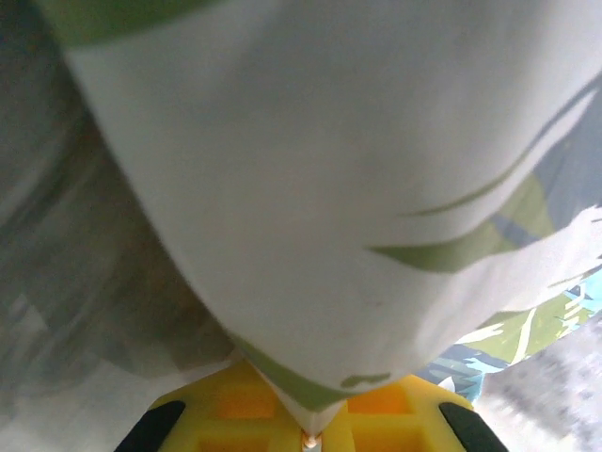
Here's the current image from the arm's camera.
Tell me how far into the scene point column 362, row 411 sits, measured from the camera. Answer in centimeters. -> 7 cm
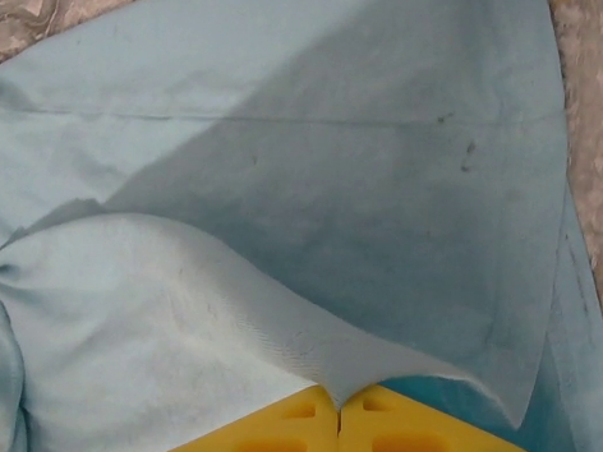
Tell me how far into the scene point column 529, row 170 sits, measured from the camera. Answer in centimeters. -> 17 cm
